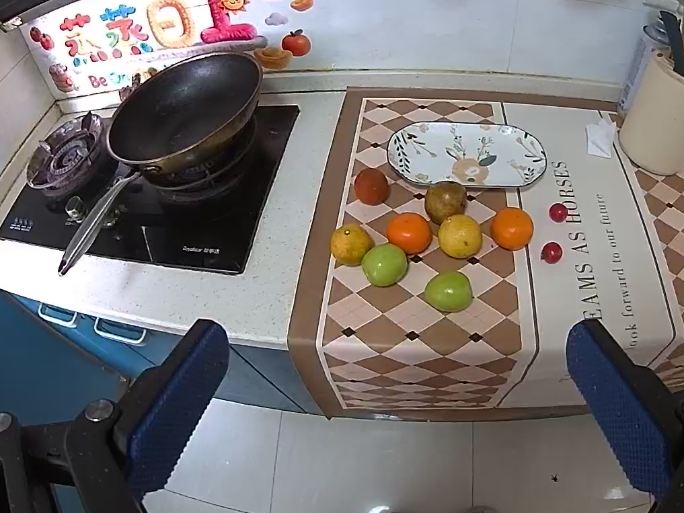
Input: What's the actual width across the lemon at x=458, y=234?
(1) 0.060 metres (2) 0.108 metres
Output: 1
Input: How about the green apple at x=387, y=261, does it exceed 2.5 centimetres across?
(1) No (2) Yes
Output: 2
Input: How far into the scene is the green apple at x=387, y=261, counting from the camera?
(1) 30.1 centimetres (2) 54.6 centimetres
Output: 2
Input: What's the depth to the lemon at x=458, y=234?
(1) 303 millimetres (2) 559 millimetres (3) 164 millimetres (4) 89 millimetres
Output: 2
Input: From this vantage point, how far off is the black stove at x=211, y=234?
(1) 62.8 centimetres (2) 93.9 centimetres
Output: 1
